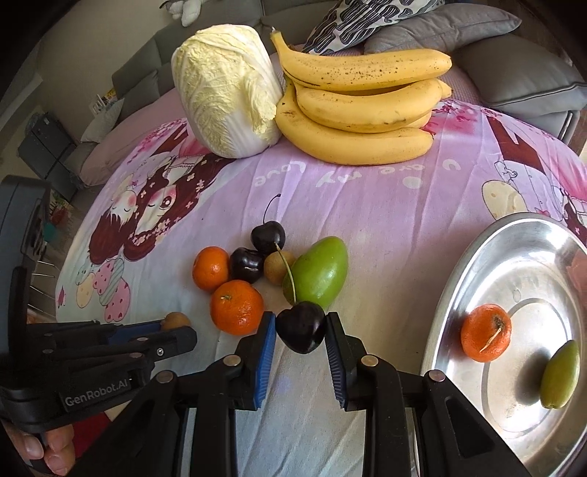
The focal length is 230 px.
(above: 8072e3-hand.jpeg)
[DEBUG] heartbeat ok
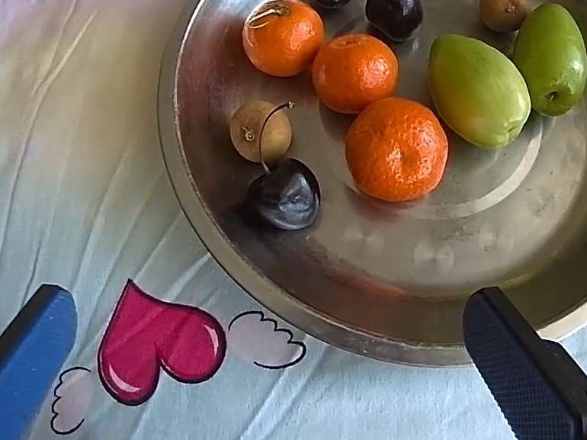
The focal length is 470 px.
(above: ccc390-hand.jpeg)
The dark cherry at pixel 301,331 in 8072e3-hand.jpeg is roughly 0.03 meters across.
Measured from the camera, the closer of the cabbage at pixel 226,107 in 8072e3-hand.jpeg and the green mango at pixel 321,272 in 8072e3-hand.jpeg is the green mango.
